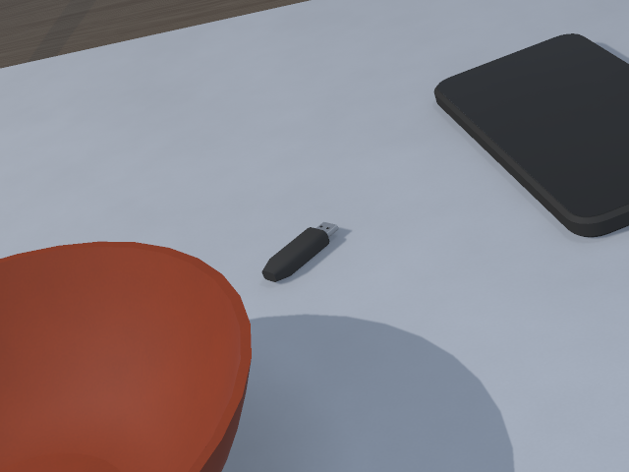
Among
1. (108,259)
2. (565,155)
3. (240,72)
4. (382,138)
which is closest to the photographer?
(108,259)

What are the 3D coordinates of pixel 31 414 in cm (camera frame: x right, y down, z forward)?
(-9.3, 5.9, 37.7)

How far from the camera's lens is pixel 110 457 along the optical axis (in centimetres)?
35.4

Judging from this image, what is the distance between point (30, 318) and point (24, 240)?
13.5 centimetres

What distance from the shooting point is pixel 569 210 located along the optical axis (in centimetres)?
39.2

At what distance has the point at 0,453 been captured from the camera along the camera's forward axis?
37.1cm

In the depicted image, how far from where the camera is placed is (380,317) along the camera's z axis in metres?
0.385

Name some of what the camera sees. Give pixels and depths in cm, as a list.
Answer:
- phone (553,127): 44.5 cm

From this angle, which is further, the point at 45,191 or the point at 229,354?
the point at 45,191

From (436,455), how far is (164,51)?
41.3 centimetres

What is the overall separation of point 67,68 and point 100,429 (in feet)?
1.254

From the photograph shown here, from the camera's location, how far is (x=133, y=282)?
0.369 meters

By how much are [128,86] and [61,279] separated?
28.1 cm

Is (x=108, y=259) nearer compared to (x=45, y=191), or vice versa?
(x=108, y=259)

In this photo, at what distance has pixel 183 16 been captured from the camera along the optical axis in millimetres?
2987

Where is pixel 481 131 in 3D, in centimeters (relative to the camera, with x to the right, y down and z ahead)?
(6.7, -4.2, 46.0)

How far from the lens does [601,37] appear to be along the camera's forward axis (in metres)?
0.522

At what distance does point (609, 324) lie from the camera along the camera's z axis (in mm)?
347
